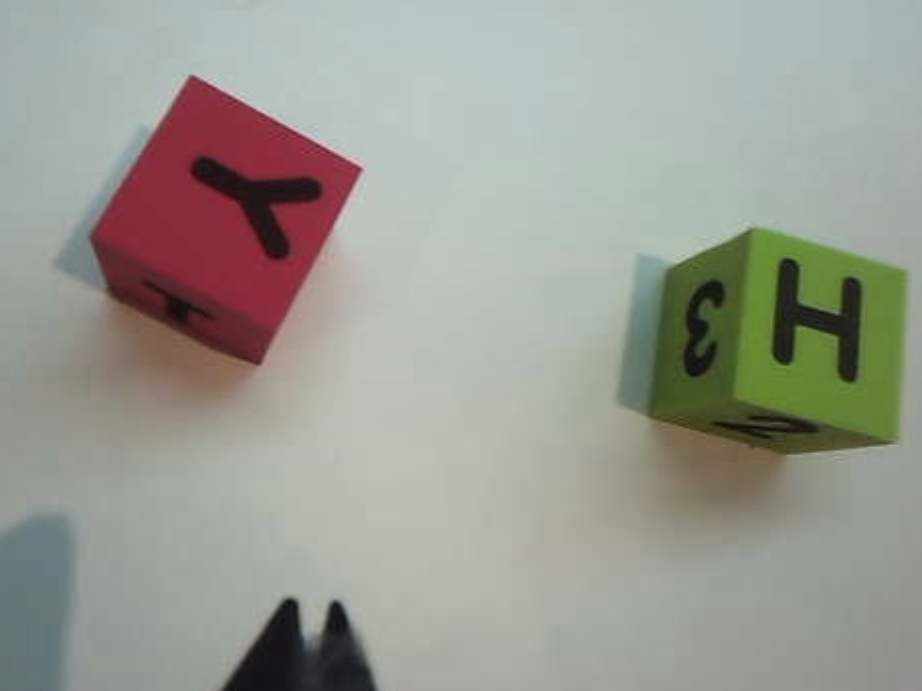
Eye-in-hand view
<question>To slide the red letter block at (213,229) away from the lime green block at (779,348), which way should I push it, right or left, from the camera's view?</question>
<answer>left</answer>
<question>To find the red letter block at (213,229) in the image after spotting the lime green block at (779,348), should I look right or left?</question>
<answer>left</answer>
